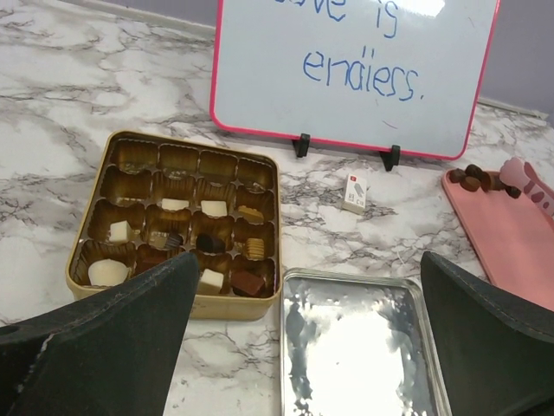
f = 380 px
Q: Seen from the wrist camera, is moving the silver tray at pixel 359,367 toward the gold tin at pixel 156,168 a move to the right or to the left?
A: left
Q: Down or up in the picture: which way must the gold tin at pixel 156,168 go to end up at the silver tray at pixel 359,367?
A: down
